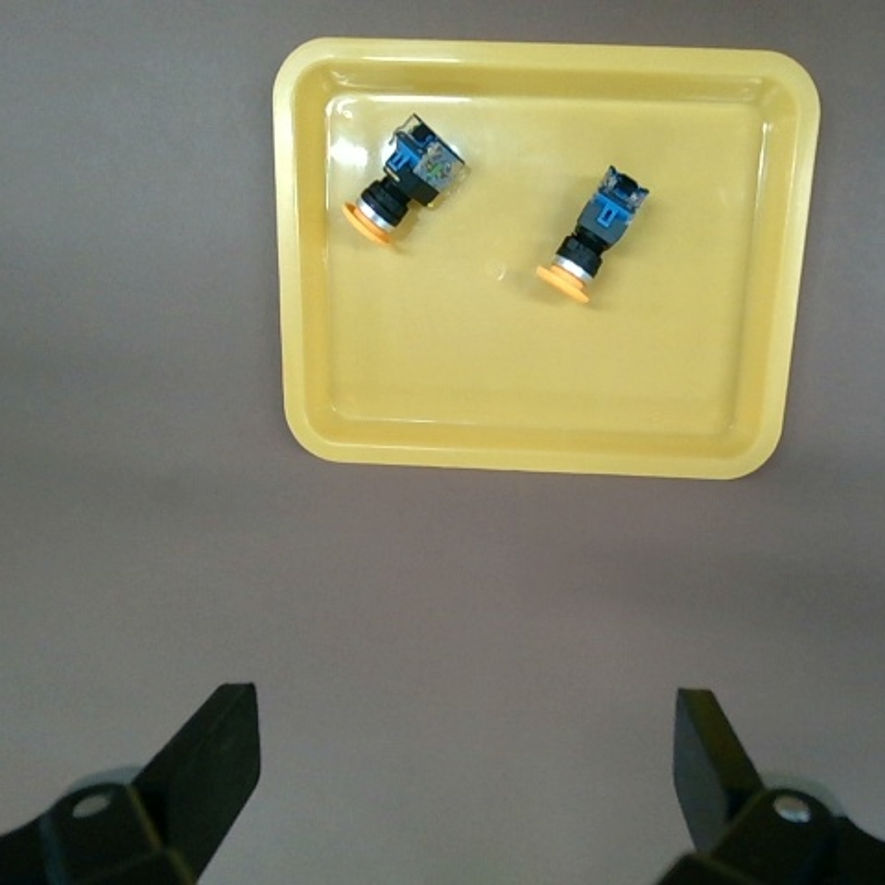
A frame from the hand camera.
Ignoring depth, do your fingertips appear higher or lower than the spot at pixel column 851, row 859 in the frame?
higher
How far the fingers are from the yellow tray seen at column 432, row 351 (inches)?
14.3 in
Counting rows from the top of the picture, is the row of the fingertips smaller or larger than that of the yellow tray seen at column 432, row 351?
larger
